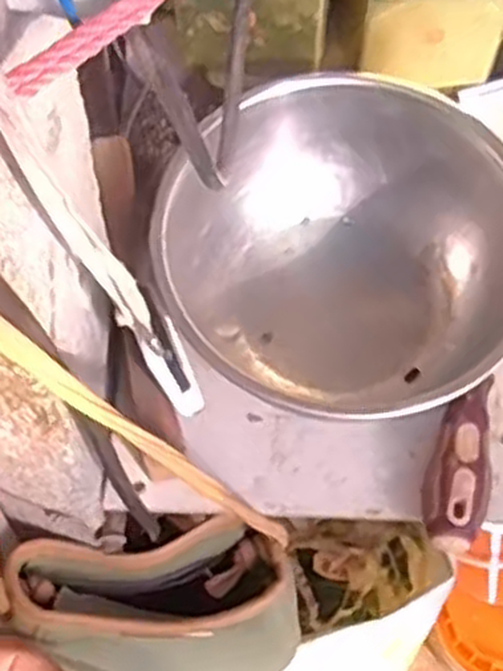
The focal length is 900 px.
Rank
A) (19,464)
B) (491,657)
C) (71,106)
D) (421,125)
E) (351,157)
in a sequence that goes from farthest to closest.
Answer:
1. (491,657)
2. (351,157)
3. (421,125)
4. (19,464)
5. (71,106)

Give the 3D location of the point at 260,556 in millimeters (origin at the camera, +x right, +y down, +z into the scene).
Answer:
(6, 133, 541)

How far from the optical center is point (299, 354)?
1.713 feet

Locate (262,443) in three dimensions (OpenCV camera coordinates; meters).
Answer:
(0.006, 0.060, 0.498)

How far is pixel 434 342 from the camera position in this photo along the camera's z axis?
51.6 cm

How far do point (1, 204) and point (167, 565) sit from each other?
12.49 inches

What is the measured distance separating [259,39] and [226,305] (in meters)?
0.16

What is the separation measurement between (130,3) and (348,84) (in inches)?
10.15

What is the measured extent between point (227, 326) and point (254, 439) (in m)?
0.07

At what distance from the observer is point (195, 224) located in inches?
20.15

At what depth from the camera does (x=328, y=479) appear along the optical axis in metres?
0.49

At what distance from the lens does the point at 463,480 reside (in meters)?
0.46

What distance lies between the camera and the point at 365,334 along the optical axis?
52.7cm

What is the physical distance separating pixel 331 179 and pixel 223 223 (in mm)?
71

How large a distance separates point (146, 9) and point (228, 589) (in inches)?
14.41

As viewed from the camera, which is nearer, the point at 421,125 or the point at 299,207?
the point at 421,125

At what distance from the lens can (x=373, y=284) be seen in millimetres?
540

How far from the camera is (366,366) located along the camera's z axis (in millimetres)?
519

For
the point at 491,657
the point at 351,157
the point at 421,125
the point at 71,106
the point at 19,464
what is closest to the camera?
the point at 71,106

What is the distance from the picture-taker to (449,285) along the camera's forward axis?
1.736 ft

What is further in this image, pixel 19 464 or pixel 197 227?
pixel 197 227

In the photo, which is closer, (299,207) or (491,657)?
(299,207)

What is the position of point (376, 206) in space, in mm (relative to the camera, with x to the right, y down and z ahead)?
(75, -78, 547)
